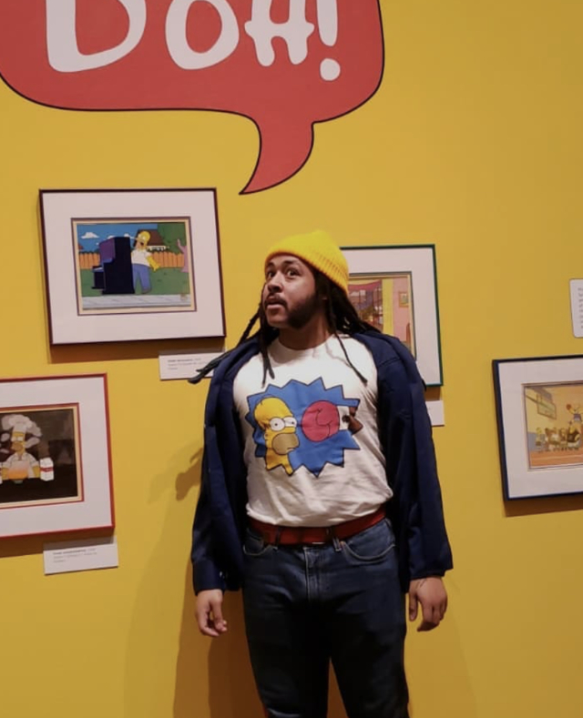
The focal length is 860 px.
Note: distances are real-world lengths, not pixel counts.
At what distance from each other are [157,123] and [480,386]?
1122 millimetres

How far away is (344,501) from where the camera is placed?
1879mm

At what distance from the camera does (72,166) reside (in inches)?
84.9

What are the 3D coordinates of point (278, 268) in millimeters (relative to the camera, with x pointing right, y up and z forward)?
(-30, 206, 1953)

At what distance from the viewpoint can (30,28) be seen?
7.02 ft

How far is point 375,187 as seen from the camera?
233 centimetres

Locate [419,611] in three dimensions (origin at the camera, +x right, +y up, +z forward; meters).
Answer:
(0.34, -0.67, 2.28)

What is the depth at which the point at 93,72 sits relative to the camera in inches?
85.6

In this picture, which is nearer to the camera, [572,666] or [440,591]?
[440,591]

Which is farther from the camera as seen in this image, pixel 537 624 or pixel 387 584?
pixel 537 624

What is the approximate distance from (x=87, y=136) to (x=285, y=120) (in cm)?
52

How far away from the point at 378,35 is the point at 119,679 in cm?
183

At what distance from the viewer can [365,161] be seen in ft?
7.62

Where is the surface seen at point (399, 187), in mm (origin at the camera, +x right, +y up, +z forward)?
(295, 470, 2342)

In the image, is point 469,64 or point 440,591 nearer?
point 440,591

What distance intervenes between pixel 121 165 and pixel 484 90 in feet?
3.38

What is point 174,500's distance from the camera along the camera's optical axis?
220 cm

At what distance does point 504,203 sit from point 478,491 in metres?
0.81

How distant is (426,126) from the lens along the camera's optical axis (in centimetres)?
236

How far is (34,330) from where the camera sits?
83.9 inches

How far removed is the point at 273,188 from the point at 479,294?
25.3 inches
